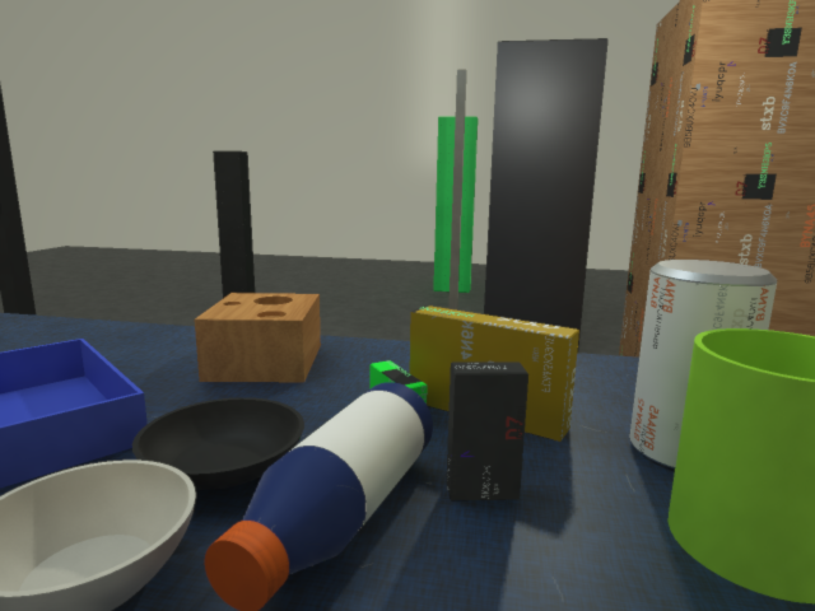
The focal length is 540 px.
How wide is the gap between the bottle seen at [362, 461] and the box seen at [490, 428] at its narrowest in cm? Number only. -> 1.5
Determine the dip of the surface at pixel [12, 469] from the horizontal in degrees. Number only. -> 90
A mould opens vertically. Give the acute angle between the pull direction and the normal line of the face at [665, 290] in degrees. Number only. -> 90
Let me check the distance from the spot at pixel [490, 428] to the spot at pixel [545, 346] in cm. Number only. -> 9.1
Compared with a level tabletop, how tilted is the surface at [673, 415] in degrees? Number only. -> 90
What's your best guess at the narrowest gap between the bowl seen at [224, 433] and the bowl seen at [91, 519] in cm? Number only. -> 0.7
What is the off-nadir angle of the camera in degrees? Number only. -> 76
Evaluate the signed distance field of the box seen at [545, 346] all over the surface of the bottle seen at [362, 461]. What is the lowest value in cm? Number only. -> 7.2
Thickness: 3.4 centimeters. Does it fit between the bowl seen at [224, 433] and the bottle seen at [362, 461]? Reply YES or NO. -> NO
